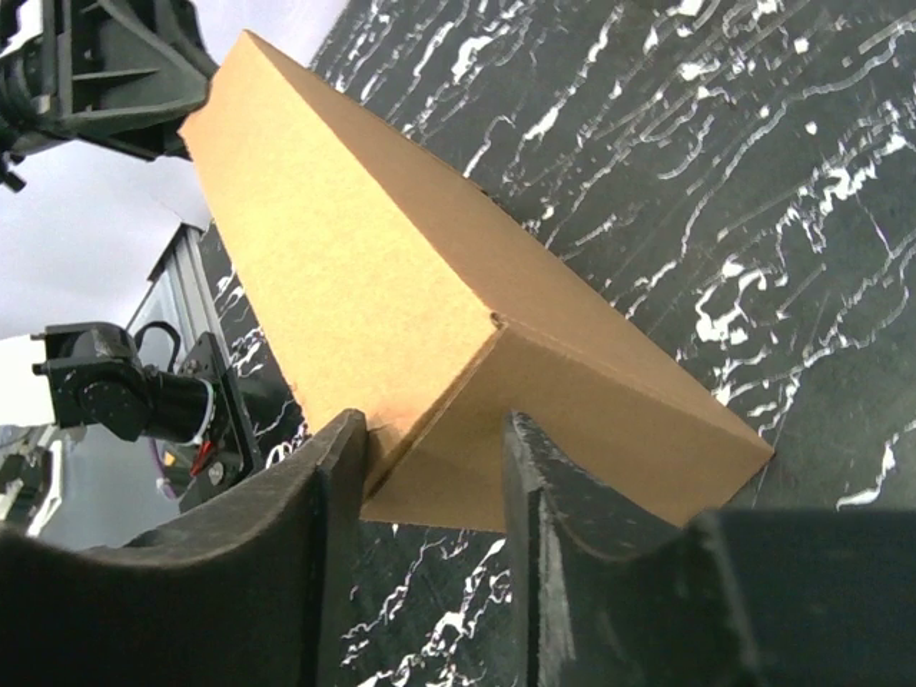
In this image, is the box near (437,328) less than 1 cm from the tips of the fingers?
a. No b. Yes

a

